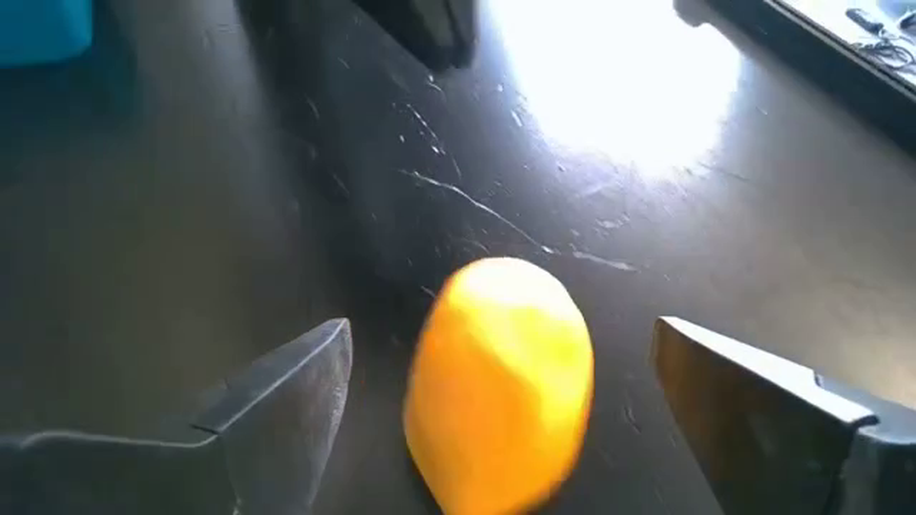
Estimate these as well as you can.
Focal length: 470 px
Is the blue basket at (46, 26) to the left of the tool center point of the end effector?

yes

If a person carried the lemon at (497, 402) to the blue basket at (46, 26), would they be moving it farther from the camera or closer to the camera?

farther

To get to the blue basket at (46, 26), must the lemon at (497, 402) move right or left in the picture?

left

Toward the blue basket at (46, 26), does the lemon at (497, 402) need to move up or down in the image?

up

